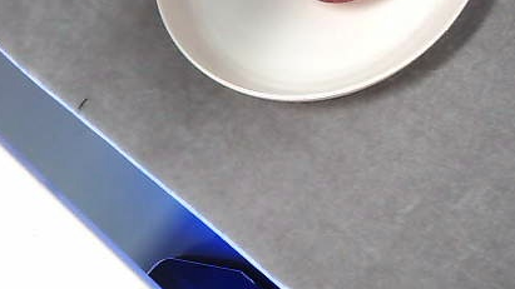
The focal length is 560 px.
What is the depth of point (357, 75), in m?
0.331
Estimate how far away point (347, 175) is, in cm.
32.8
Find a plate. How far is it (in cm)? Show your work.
Position in the image: (273, 43)
Endpoints: (158, 5), (465, 5)
Size in the image = 465 - 158 = 307 px
True size ≈ 18.6 cm
Depth = focal length × true size / size in the image = 560 × 18.6 / 307 = 33.9 cm
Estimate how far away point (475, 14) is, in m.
0.331
